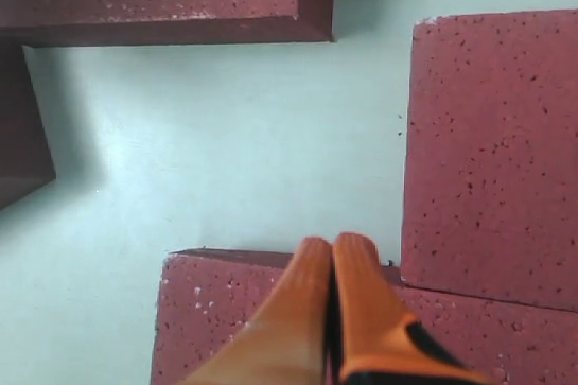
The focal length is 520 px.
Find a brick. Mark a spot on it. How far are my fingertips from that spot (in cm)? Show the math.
Where the fingertips would meet: at (334, 274), depth ≈ 12.0 cm
Brick: at (542, 178), depth ≈ 20.8 cm
Forward = object depth - fingertip depth = 20.8 - 12.0 = 8.8 cm
Right of the fingertips ≈ 8.2 cm
Down from the fingertips ≈ -1.5 cm
Distance = sqrt(forward^2 + right^2 + down^2) = sqrt(8.8^2 + 8.2^2 + (-1.5)^2) = 12.1 cm
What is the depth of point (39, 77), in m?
0.381
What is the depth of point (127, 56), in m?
0.356
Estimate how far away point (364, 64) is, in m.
0.296
